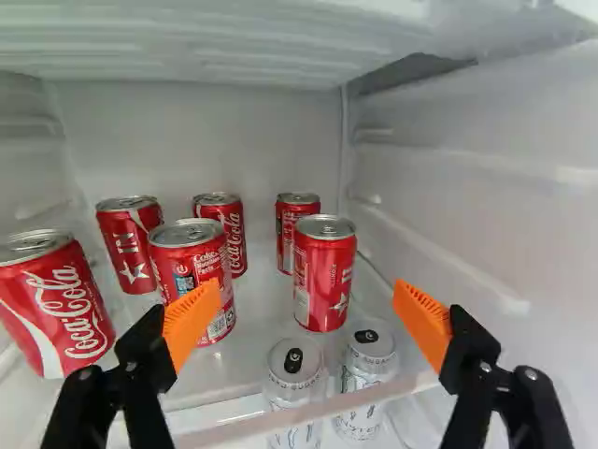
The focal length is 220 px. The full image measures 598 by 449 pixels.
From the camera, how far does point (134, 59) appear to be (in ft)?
0.555

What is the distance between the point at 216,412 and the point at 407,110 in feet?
1.491

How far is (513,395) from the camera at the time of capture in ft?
0.315

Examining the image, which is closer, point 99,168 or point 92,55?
point 92,55

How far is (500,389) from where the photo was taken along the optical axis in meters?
0.097

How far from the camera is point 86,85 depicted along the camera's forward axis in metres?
0.249

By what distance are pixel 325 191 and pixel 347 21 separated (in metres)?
0.278

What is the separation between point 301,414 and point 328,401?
2.1 cm

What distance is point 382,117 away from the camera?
272mm

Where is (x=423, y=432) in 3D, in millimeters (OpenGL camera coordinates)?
(126, -217, -239)

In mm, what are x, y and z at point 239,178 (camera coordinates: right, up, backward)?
(-104, 85, -335)

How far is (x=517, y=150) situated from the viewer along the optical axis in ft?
0.459

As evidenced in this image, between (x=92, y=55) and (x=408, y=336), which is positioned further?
(x=408, y=336)

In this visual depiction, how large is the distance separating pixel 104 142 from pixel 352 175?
0.339 m

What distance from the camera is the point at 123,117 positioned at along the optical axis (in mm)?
271

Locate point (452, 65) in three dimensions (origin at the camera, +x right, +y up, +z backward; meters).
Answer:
(0.117, 0.137, -0.177)

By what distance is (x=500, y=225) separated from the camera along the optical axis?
15.4 centimetres

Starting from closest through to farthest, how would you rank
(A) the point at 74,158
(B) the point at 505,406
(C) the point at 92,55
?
(B) the point at 505,406
(C) the point at 92,55
(A) the point at 74,158

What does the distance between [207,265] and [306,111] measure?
27.0 centimetres

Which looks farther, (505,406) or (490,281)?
(490,281)

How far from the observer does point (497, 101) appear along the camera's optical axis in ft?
0.486

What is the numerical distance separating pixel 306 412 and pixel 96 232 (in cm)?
35.1

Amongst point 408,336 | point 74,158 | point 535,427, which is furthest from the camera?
point 74,158
